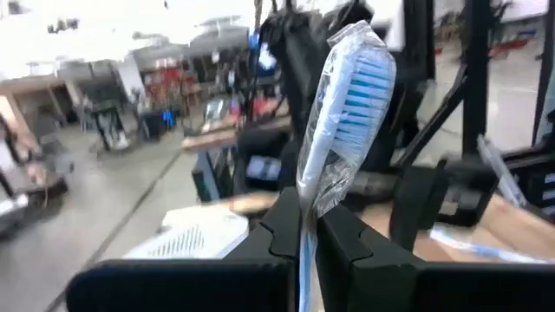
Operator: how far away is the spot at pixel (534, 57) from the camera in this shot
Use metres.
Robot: 4.21m from the camera.
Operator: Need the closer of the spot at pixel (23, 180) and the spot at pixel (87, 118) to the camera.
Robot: That's the spot at pixel (23, 180).
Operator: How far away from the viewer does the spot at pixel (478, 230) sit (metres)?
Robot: Roughly 0.49m.
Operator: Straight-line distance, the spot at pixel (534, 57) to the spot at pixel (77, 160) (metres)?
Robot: Best guess: 7.83m.
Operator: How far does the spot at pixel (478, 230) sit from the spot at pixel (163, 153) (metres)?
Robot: The distance is about 5.27m.
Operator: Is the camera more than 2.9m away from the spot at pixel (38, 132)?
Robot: Yes.
